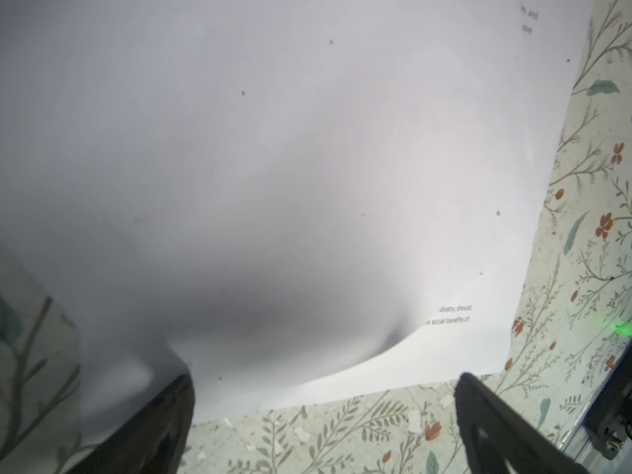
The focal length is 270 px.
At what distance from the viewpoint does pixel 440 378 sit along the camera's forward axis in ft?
0.485

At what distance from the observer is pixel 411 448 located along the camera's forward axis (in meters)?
0.150

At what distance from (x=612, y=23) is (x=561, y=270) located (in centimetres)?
13.7

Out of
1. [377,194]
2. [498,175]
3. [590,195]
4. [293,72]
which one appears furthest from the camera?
[590,195]

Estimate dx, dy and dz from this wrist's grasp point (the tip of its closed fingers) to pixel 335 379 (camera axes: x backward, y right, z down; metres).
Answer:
(-0.027, 0.007, 0.010)

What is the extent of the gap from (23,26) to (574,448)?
414 mm

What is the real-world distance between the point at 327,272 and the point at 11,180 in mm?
97

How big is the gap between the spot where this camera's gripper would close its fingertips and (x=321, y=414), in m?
0.038

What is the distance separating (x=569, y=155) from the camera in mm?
154

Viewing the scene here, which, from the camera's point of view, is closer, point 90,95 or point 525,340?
point 90,95

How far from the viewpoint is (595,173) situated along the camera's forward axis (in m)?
0.167

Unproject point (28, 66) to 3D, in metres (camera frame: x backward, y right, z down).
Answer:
(-0.070, -0.073, -0.041)

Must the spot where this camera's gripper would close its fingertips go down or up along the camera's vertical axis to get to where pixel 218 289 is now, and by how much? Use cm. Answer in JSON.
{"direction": "up", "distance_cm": 3.3}

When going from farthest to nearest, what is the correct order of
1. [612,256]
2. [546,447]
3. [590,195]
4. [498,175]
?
1. [612,256]
2. [590,195]
3. [498,175]
4. [546,447]

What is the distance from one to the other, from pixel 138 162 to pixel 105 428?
8.4 cm

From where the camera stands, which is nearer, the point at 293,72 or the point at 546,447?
the point at 546,447

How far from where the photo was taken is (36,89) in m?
0.071

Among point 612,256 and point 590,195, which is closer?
point 590,195

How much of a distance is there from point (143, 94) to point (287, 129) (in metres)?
0.043

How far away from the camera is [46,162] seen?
74mm

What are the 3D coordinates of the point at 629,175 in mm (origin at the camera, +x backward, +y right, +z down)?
(-182, 222, -41)

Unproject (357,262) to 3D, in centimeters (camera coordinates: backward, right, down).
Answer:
(-11.5, 1.8, 1.0)

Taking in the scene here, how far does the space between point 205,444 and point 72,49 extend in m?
0.128

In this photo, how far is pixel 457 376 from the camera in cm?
15.3

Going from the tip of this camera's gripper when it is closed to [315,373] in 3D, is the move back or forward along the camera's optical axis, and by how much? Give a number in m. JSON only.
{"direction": "forward", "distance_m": 0.023}

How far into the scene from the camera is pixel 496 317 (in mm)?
156

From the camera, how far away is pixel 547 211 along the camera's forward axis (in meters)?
0.156
